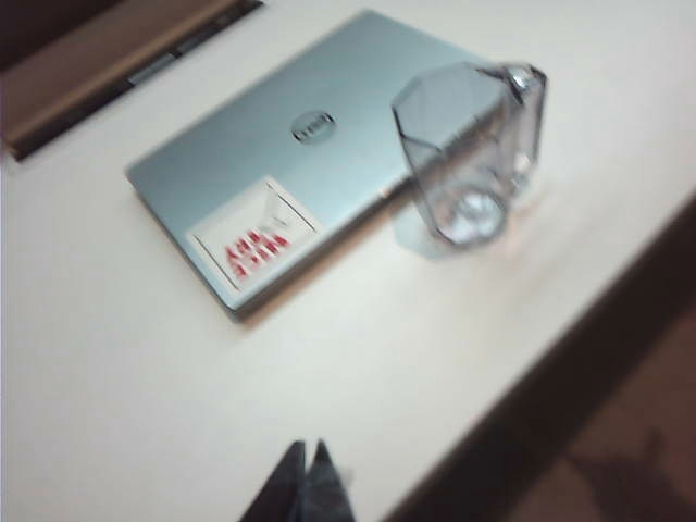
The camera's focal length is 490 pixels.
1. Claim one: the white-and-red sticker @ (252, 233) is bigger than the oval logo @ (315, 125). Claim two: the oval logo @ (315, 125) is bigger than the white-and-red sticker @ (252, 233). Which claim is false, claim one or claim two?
claim two
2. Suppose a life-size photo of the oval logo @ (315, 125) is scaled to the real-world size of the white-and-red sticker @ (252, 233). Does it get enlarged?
yes
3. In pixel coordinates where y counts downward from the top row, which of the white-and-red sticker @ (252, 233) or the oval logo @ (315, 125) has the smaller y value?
the oval logo
